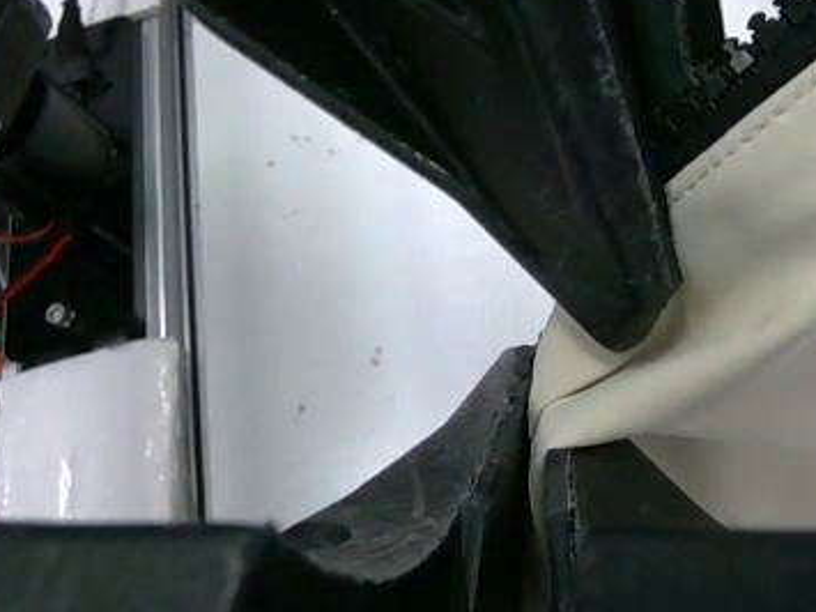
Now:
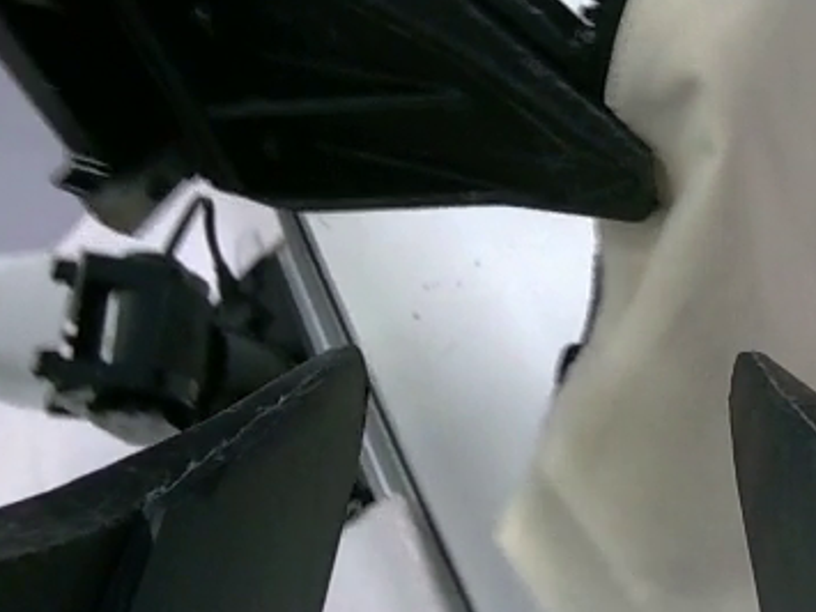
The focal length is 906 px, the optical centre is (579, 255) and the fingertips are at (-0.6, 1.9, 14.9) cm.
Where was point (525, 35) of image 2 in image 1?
[627, 24]
